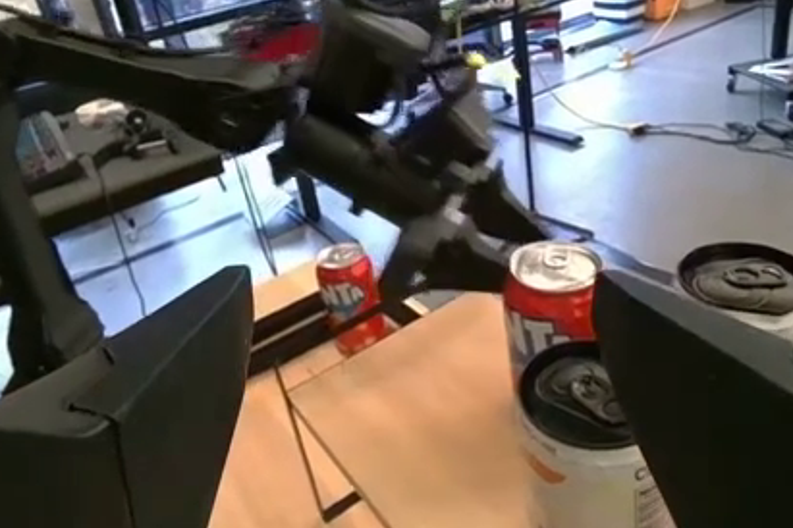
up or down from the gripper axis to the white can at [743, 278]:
down
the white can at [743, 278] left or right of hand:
right
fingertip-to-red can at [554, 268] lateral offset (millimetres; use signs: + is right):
90
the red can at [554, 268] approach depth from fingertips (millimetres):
226
